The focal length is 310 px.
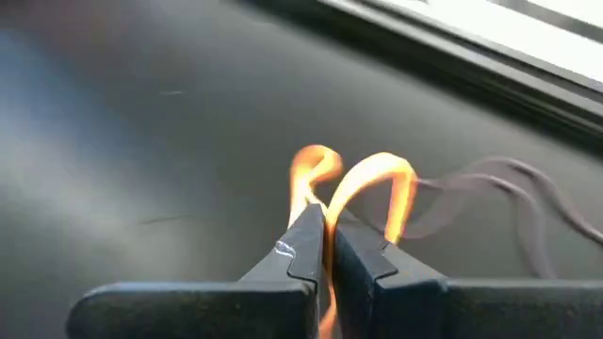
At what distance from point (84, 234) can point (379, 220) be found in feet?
0.513

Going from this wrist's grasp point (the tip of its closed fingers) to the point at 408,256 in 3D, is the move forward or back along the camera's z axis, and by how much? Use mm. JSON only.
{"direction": "back", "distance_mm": 40}

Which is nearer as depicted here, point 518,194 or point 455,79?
point 518,194

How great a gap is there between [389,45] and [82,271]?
0.695 feet

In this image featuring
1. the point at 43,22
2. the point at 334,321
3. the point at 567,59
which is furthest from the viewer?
the point at 43,22

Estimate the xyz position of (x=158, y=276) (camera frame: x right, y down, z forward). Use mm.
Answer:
(-72, 54, 155)

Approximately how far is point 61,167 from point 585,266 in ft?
0.917

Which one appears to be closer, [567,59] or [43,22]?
[567,59]

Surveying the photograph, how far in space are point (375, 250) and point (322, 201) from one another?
0.301 ft

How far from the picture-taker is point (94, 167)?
17.6 cm

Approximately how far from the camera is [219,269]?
15.4cm

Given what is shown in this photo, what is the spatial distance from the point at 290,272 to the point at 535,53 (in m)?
0.189

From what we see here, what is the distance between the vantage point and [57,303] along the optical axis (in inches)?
6.03

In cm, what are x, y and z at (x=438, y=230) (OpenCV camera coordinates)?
(6.9, 3.0, 15.4)

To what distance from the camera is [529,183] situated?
15.9 cm

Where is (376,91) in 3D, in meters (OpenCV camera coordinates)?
(0.044, -0.046, 0.181)

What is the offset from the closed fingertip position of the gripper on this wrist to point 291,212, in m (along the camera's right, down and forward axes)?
(-0.016, 0.004, 0.052)

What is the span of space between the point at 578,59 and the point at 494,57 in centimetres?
4.7

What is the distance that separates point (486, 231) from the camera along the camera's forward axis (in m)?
0.153

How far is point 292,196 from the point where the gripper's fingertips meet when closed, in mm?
57

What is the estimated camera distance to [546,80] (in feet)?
0.532

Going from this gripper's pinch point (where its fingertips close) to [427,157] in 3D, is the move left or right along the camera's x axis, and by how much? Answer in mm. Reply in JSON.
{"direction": "right", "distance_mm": 57}

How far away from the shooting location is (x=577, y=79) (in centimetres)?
16.0

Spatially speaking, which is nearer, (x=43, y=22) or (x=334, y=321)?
(x=334, y=321)

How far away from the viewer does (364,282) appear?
0.065 m

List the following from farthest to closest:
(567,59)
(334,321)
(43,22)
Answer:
(43,22), (567,59), (334,321)

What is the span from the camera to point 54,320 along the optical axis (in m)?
0.151
